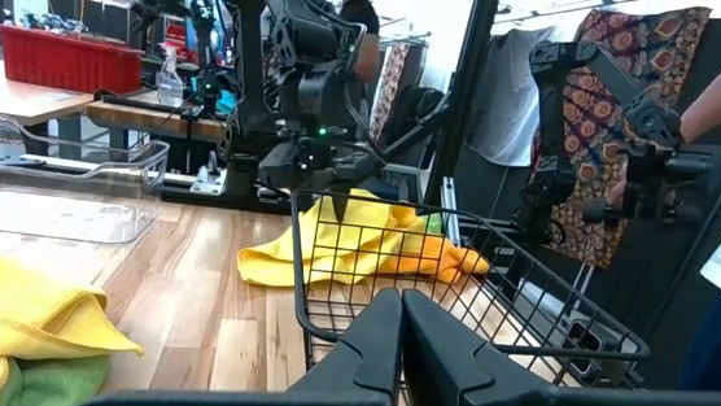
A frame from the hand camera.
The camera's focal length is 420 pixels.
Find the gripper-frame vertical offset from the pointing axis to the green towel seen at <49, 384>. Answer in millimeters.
Down: 132 millimeters
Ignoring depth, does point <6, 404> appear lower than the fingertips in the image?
Yes
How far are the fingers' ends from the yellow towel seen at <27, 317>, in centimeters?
30.6 centimeters
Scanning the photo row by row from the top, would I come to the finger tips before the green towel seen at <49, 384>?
Yes
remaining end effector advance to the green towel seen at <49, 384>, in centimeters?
13.0 centimeters
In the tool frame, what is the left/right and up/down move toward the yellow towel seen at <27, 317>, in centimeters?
Left: 24.6 centimeters, down: 9.5 centimeters
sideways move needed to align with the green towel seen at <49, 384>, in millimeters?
Left: 222 millimeters
